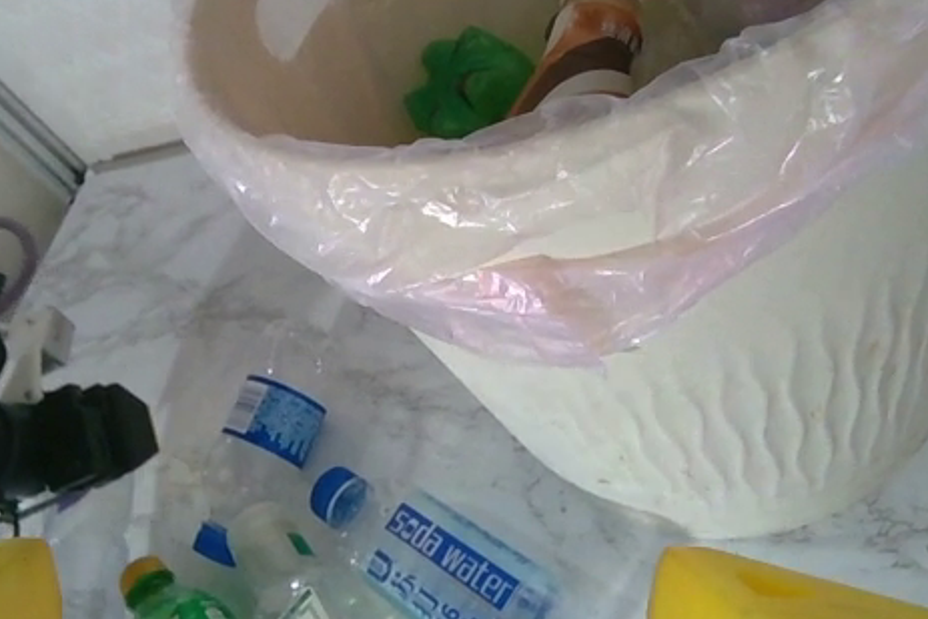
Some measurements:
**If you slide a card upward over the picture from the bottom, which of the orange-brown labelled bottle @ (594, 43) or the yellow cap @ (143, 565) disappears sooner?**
The yellow cap.

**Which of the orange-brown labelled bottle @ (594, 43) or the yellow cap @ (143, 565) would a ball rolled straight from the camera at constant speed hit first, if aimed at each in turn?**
The orange-brown labelled bottle.

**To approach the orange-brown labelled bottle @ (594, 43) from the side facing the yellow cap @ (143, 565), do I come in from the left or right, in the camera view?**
Left.

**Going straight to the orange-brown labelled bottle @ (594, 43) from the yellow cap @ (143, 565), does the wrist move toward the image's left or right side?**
Right.

